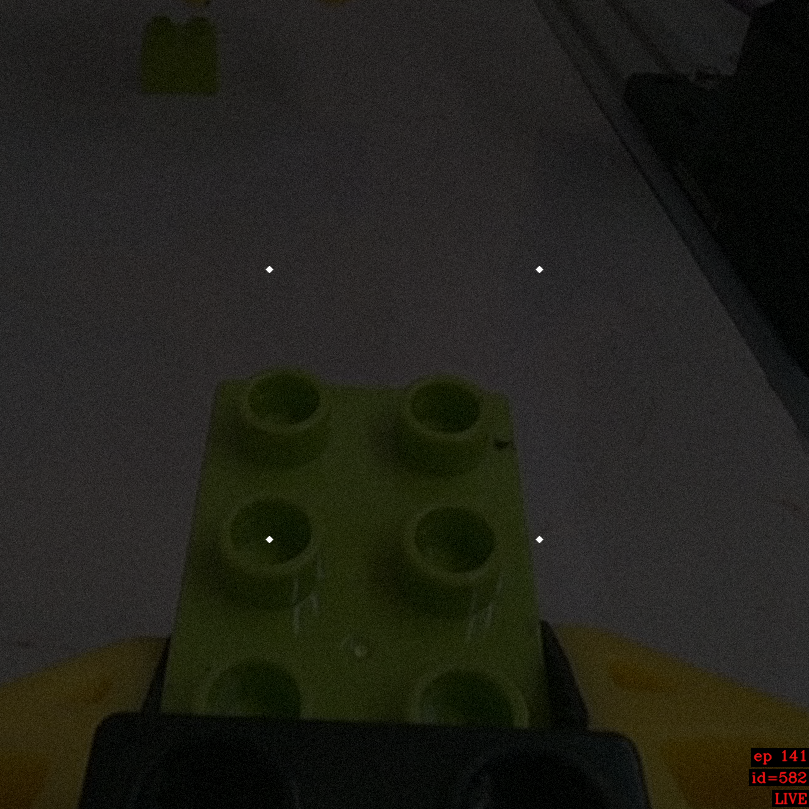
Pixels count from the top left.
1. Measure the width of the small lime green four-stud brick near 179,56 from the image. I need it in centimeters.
about 3.1 centimeters
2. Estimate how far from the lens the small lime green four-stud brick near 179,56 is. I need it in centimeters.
about 39.9 centimeters
